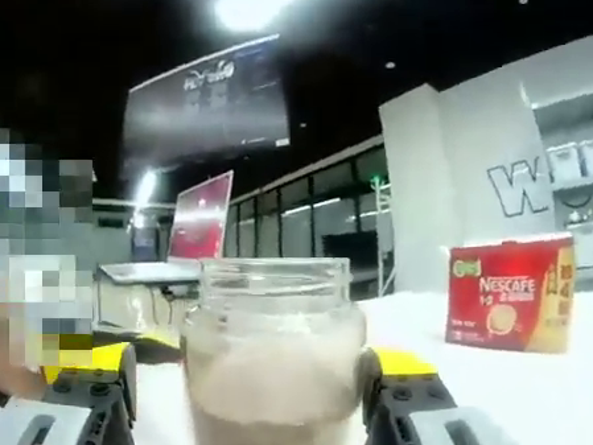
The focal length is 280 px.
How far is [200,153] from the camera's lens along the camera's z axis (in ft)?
2.302

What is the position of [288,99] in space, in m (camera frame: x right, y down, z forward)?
(-0.012, -0.309, 0.659)

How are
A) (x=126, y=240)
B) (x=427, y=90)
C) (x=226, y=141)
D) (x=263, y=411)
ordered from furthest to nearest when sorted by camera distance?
(x=126, y=240)
(x=427, y=90)
(x=226, y=141)
(x=263, y=411)

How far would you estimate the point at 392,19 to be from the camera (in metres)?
1.716

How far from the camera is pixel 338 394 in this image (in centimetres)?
8.5

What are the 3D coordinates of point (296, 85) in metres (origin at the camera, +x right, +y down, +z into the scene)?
(0.042, -1.413, 2.651)

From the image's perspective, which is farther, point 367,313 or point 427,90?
point 427,90

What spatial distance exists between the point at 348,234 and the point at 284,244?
1.766 m

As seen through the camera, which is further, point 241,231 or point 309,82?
point 241,231

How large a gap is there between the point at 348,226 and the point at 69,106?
415.6 cm

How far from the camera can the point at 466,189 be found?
2.352 metres

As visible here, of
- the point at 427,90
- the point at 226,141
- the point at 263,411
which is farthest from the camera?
the point at 427,90

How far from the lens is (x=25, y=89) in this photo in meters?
1.659

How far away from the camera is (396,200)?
9.211ft

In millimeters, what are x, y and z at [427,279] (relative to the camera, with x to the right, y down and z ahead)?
(1284, 541, 2473)

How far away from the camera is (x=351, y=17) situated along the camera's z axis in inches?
68.88

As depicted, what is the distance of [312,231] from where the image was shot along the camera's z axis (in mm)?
4813

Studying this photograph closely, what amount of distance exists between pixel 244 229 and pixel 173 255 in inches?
198.71

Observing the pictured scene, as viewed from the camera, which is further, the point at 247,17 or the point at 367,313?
the point at 247,17

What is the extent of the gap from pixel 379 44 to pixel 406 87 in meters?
0.731

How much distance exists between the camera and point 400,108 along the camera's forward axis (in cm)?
274.1

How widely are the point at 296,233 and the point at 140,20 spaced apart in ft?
13.770

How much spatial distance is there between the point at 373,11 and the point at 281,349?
2.380m
